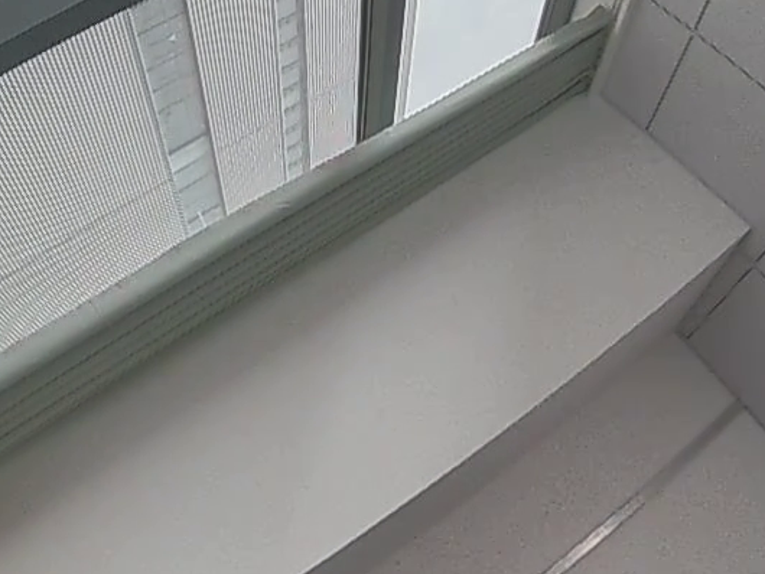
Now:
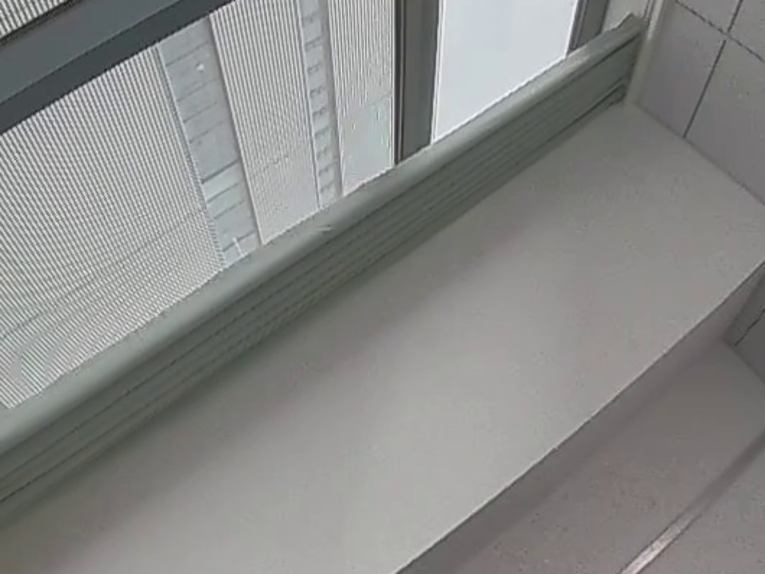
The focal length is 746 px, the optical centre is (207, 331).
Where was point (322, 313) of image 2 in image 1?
[278, 289]
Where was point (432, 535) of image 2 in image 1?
[378, 513]
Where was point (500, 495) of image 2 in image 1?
[447, 475]
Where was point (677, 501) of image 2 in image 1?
[624, 488]
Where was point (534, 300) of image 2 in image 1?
[489, 285]
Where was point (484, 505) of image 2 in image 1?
[430, 485]
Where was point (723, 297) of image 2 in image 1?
[677, 290]
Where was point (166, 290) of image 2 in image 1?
[122, 260]
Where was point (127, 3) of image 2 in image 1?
out of view
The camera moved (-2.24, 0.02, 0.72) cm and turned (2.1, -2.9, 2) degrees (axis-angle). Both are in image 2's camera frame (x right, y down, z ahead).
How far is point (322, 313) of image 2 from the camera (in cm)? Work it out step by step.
In image 1: (278, 289)
Lens distortion: small
Without the rotation = (278, 289) rotated by (-2.1, 2.9, -2) degrees = (315, 313)
Disparity in x = 315 − 322 = -7 px, too small to triangulate
Estimated depth ≈ 232.4 cm
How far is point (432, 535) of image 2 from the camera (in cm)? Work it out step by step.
In image 1: (378, 513)
Lens distortion: too large to triangulate
Estimated depth ≈ 198.1 cm
